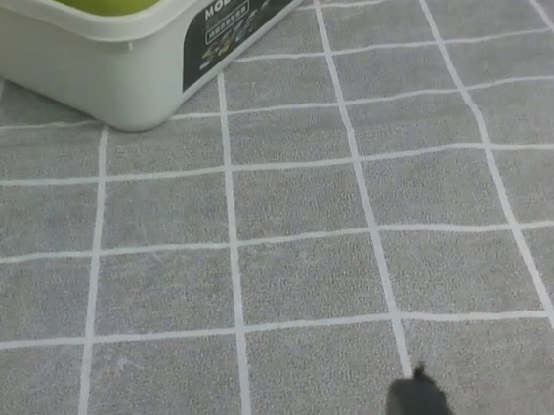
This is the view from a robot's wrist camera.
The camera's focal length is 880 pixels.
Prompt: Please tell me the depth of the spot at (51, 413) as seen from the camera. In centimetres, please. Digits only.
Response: 25.6

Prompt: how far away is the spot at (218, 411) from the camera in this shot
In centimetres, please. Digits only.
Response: 25.4

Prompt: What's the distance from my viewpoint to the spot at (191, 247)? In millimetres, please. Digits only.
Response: 305

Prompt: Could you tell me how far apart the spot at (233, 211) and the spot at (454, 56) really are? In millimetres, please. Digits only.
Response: 133

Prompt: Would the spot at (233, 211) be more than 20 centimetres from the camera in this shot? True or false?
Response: True

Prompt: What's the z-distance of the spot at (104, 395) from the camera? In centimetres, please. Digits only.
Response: 25.9

